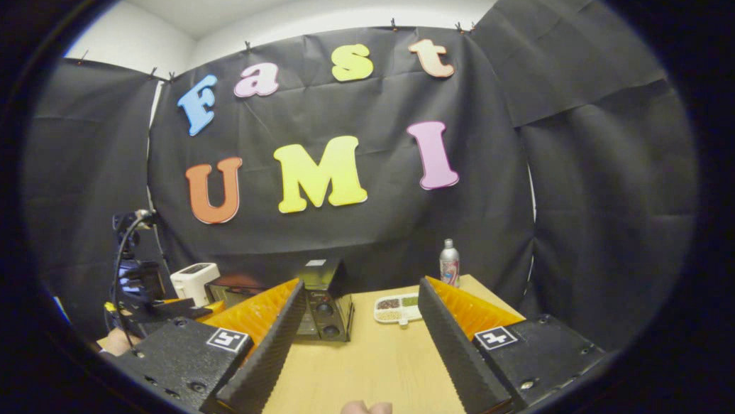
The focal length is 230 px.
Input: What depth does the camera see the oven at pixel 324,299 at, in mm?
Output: The camera sees the oven at pixel 324,299 at a depth of 445mm.
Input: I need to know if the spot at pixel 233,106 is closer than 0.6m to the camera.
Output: Nope
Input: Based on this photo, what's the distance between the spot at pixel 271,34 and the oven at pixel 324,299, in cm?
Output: The distance of the spot at pixel 271,34 from the oven at pixel 324,299 is about 150.4cm.
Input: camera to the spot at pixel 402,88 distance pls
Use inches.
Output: From where the picture was taken, the spot at pixel 402,88 is about 33.9in away.
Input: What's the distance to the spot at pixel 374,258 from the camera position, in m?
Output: The distance from the camera to the spot at pixel 374,258 is 0.879m.
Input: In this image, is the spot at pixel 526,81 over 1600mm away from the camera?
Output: Nope
